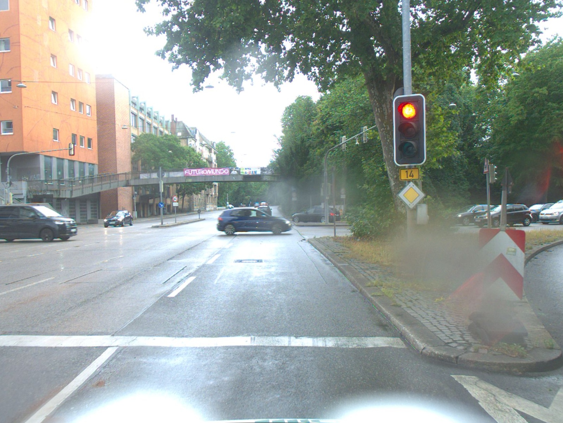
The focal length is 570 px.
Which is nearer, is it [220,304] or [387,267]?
[220,304]

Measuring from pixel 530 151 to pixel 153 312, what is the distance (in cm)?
6059

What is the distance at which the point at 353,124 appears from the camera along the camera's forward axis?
56.0m

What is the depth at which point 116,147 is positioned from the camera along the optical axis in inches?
3102

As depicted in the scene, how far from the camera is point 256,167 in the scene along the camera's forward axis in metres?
76.3

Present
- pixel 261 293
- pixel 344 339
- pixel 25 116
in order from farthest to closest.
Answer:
pixel 25 116, pixel 261 293, pixel 344 339

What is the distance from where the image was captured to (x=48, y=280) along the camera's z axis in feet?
40.1

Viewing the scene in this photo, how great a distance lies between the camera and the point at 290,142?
71.5 metres

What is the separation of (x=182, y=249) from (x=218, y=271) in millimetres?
7862

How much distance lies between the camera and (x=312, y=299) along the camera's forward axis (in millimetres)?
9501

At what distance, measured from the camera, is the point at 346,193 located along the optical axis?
5531 centimetres

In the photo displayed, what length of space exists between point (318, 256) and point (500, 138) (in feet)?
172

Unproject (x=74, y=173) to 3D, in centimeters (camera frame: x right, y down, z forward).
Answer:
(-2475, -426, 6746)

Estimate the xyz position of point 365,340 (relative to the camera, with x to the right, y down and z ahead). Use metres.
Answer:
(0.97, 1.42, 6.60)

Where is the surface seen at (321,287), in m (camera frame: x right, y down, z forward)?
(0.77, 1.39, 10.91)

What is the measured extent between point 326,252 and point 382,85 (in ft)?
32.0

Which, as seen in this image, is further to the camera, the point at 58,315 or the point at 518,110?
the point at 518,110

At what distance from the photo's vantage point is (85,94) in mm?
70469

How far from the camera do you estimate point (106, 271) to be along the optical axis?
13902 millimetres

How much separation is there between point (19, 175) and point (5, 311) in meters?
56.7

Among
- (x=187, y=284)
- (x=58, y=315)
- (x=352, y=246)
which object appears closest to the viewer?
(x=58, y=315)

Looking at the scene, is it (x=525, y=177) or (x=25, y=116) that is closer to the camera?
(x=25, y=116)

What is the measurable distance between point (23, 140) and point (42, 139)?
351 cm
